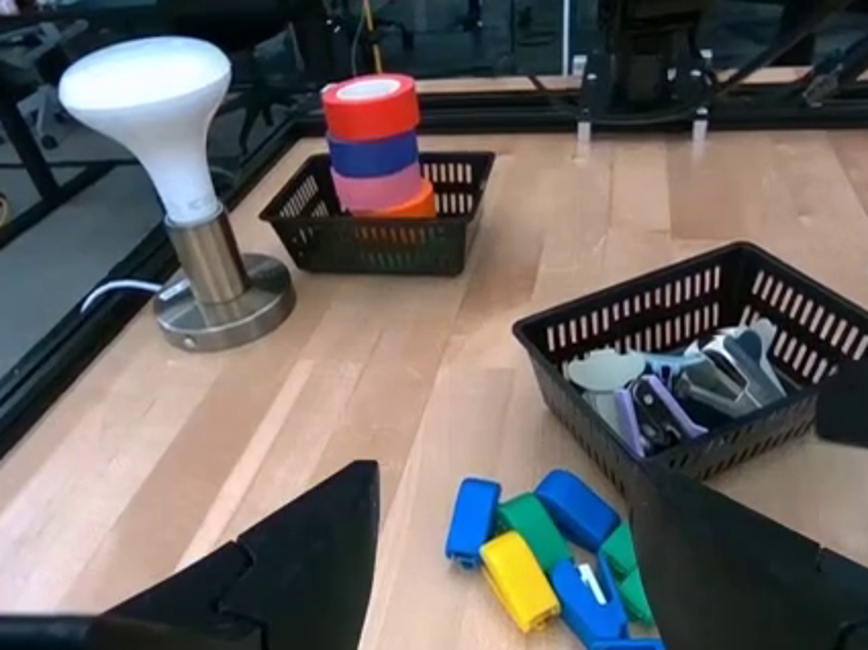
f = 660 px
1. Moving the lamp horizontally to reach the tape: right or left?
A: right
B: left
A
2. relative to the black basket at pixel column 732, row 287, is the tape left or right in the picture?
A: left
B: right
A
3. Check this for me: is the tape narrower than 10 cm?
A: No
B: Yes
B
4. To be placed on the lamp, does the black basket at pixel column 732, row 287 have to go down or up in the frame?
A: up
B: down
A
5. To land on the tape, should the black basket at pixel column 732, row 287 move up or down on screen?
A: up
B: down
A
